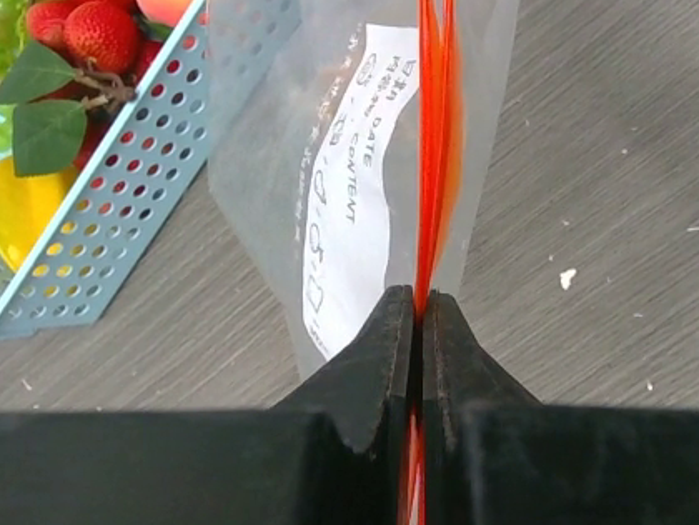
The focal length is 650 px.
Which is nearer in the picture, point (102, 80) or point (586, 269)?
point (586, 269)

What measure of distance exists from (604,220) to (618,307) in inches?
1.66

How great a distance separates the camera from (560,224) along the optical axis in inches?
12.42

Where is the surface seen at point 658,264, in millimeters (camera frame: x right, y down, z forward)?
(145, 1, 294)

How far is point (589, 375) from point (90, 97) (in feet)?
0.977

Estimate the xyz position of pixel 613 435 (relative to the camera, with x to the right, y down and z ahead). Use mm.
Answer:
(14, 9, 33)

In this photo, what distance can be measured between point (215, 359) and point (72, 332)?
11.7 centimetres

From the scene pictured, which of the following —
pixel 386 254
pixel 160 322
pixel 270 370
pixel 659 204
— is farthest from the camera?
pixel 160 322

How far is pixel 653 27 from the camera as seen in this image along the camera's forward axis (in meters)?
0.299

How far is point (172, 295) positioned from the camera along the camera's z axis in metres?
0.420

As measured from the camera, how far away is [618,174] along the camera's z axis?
30.4 centimetres

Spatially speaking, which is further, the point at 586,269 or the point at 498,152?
the point at 498,152

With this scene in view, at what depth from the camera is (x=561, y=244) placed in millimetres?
315

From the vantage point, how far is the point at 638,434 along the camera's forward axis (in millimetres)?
33

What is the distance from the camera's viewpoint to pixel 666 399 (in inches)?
11.38

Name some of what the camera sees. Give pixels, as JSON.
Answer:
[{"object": "zipper", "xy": [426, 77]}, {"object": "bag", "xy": [332, 27]}]

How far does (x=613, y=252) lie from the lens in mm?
303

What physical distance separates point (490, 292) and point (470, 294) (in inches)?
0.42
